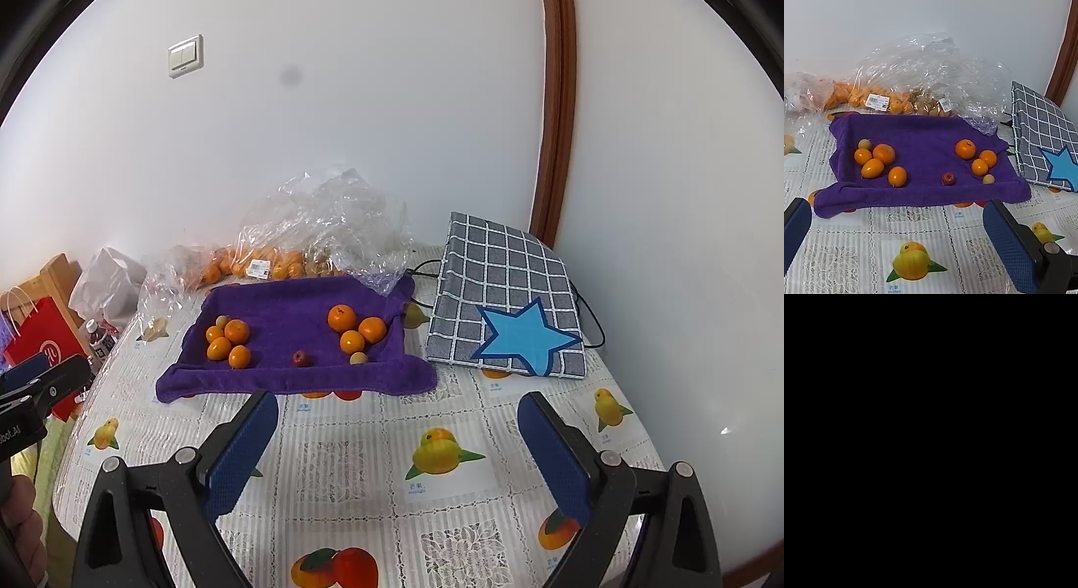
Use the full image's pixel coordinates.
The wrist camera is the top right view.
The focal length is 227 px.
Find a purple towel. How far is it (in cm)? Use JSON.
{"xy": [923, 137], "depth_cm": 50.6}
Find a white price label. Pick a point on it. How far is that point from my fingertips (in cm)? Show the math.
Where the fingertips would meet: pixel (897, 196), depth ≈ 13.1 cm
White price label: pixel (877, 101), depth ≈ 56.6 cm
Ahead = object depth - fingertip depth = 56.6 - 13.1 = 43.5 cm
Right of the fingertips ≈ -5.0 cm
Down from the fingertips ≈ -12.7 cm
Total distance = √(ahead² + right² + down²) = √(43.5² + (-5.0)² + (-12.7)²) = 45.6 cm
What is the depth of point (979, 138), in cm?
50.6
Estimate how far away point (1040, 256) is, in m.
0.06
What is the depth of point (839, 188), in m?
0.33
